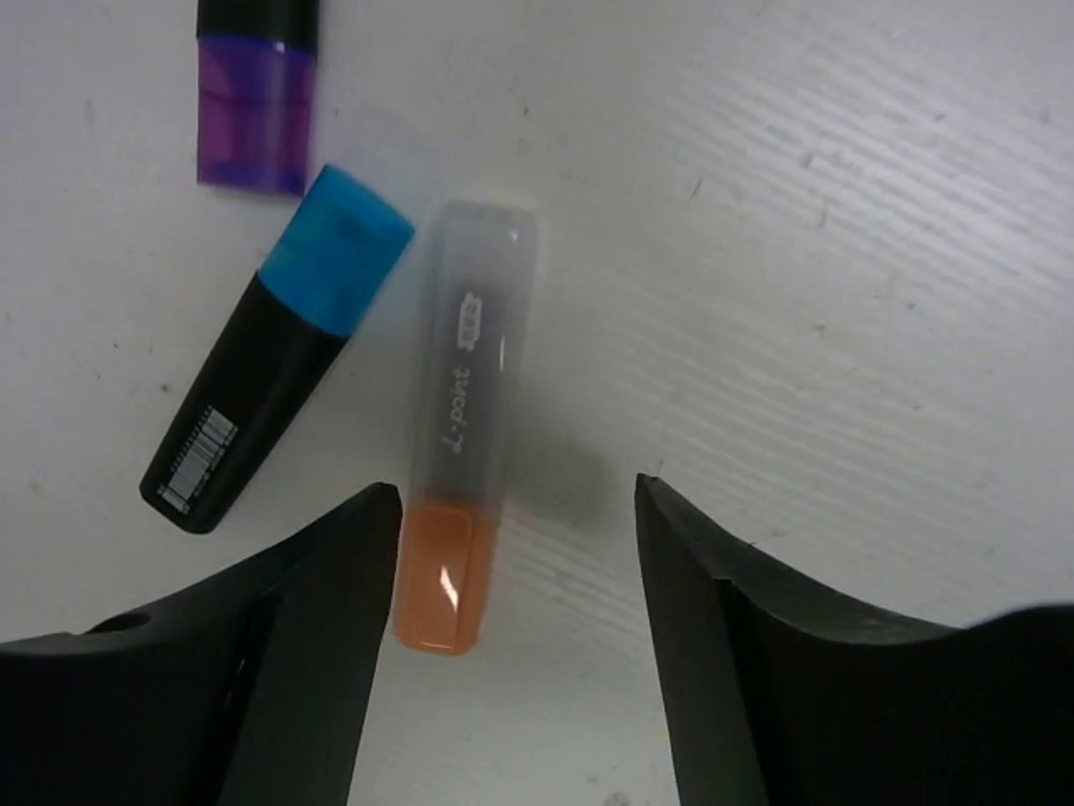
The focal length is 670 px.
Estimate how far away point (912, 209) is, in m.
0.150
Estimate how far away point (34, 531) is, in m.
0.200
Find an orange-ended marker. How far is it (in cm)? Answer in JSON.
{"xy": [457, 429], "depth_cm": 16.2}
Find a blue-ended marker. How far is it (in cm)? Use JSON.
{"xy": [277, 370], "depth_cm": 16.3}
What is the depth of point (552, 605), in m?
0.184
